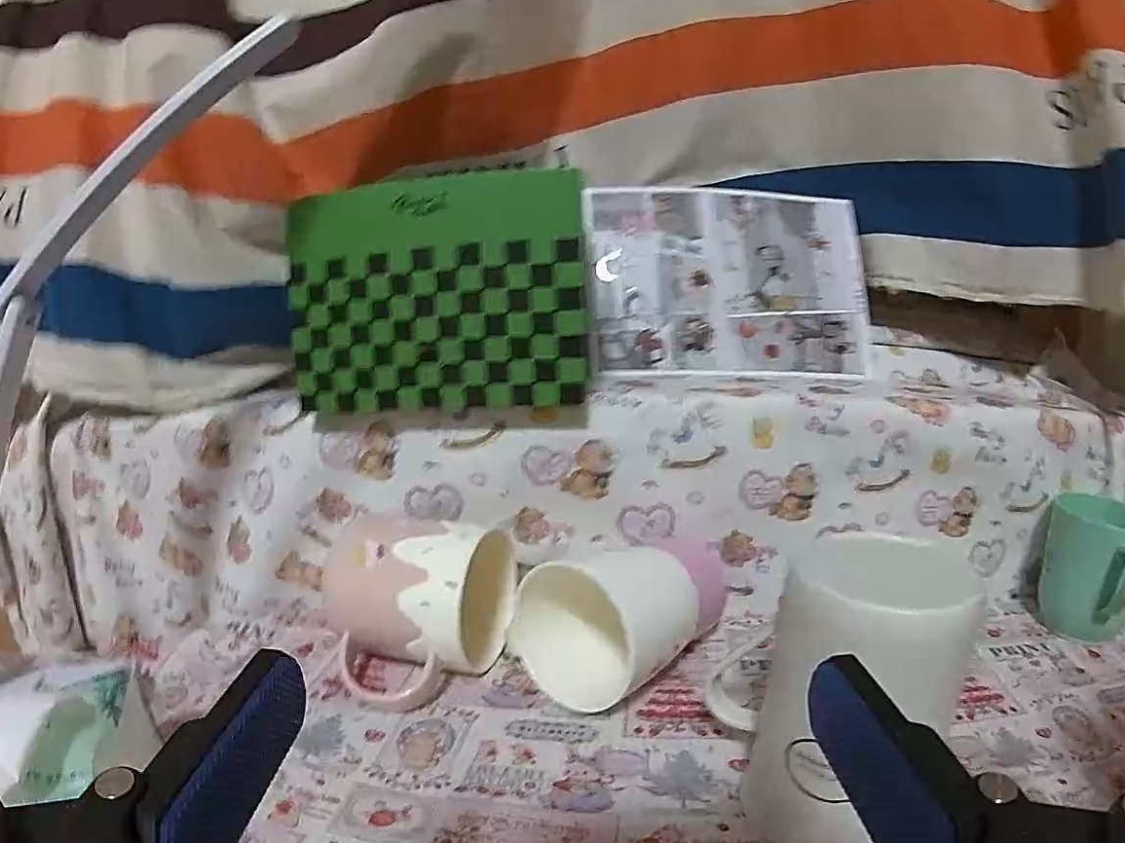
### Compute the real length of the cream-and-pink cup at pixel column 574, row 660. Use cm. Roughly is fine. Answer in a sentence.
In real life, the cream-and-pink cup at pixel column 574, row 660 is about 12 cm long.

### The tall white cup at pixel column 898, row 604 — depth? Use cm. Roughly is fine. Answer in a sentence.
The tall white cup at pixel column 898, row 604 sits 16 cm from the camera.

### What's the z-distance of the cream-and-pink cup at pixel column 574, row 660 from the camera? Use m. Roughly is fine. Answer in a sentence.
The cream-and-pink cup at pixel column 574, row 660 appears at a camera distance of 0.31 m.

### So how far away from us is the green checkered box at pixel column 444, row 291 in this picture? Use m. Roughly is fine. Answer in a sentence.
The green checkered box at pixel column 444, row 291 has a depth from the camera of 0.31 m.

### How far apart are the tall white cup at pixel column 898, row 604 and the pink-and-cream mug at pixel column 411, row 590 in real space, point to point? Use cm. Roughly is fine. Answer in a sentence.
The tall white cup at pixel column 898, row 604 and the pink-and-cream mug at pixel column 411, row 590 sit about 22 cm from each other.

